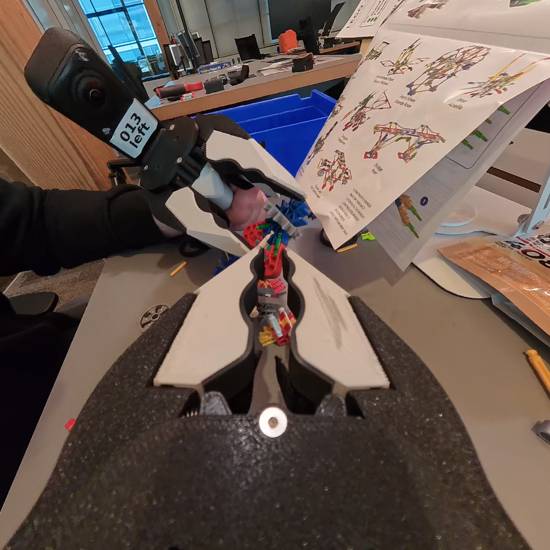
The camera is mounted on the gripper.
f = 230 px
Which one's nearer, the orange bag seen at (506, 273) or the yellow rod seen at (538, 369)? The yellow rod
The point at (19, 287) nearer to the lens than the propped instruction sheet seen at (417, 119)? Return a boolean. False
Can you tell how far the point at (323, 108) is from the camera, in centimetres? 42.8 cm
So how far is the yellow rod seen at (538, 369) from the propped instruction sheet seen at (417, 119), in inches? 7.4 in
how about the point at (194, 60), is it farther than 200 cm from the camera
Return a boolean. True
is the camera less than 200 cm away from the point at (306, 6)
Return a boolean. False
